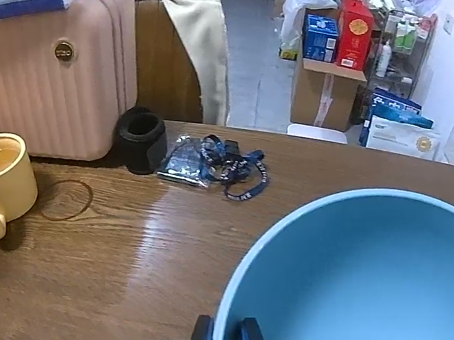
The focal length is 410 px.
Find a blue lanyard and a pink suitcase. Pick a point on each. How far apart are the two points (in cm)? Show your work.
Blue lanyard: at (223, 158), depth ~ 55.7 cm
Pink suitcase: at (52, 80), depth ~ 44.6 cm
Difference in the image plane ~ 22.5 cm
Depth difference = 55.7 - 44.6 = 11.1 cm
Total distance = sqrt(difference in the image plane**2 + depth difference**2) = sqrt(22.5**2 + 11.1**2) = 25.1 cm
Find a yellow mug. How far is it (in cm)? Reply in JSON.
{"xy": [4, 200], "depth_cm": 44.4}
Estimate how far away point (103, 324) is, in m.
0.392
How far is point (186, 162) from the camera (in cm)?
56.1
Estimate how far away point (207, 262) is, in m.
0.458
